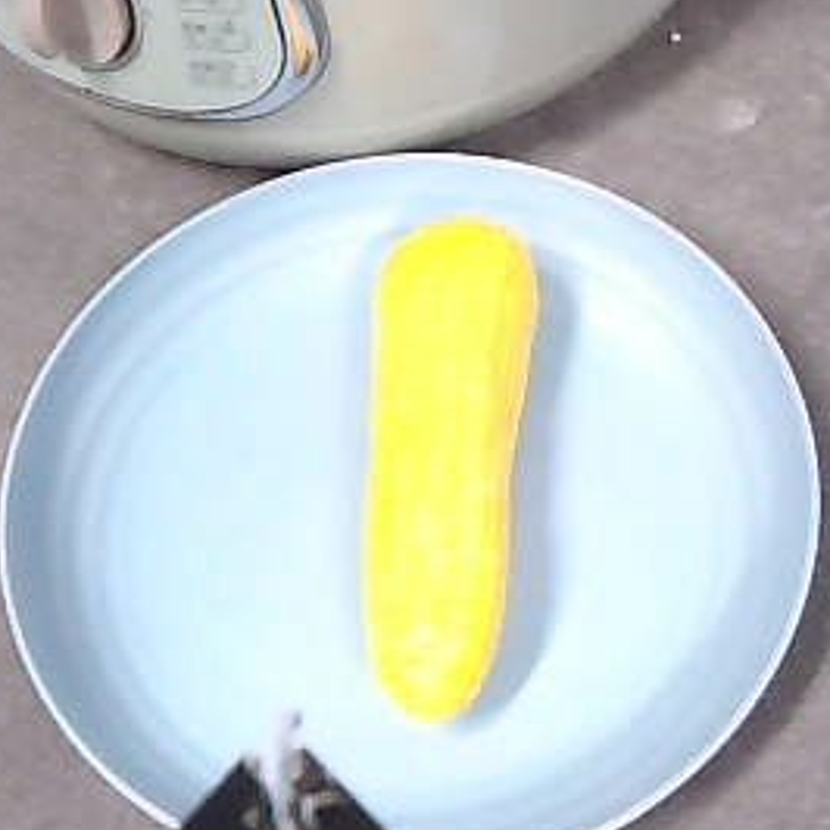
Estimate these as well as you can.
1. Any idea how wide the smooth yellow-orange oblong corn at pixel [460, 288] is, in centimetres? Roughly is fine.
3 centimetres.
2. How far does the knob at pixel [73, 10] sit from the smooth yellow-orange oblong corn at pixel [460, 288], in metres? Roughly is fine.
0.12 metres.
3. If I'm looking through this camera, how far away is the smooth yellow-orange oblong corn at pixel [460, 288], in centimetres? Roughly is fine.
34 centimetres.
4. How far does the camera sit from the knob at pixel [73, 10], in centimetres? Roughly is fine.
34 centimetres.
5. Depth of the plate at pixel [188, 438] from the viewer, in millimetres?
377 millimetres.
